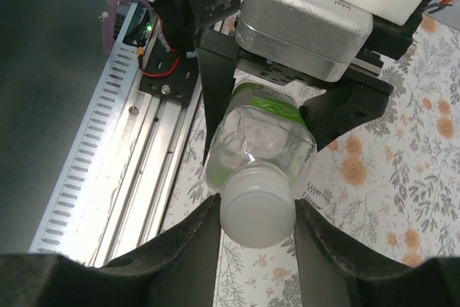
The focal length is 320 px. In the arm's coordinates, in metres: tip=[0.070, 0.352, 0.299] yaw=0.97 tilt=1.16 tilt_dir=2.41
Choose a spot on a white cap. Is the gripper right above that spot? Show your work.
White cap: at (257, 206)
Going straight down, the gripper lands at: (257, 204)
Error right in the image ~ -0.002 m
Error up in the image ~ -0.003 m
Image right, in the arm's axes = (cos(yaw), sin(yaw)) = (cos(0.97), sin(0.97)) = (0.565, 0.825)
Image up, in the arm's axes = (-sin(yaw), cos(yaw)) = (-0.825, 0.565)
Move = error right * image right + error up * image up = -0.002 * (0.565, 0.825) + (-0.003) * (-0.825, 0.565) = (0.001, -0.003) m
New position = tip + move = (0.070, 0.352) + (0.001, -0.003) = (0.071, 0.349) m
Length of the move = sqrt(0.001**2 + (-0.003)**2) = 0.003 m
Lined up (within 0.02 m)? 0.003 < 0.02, so yes
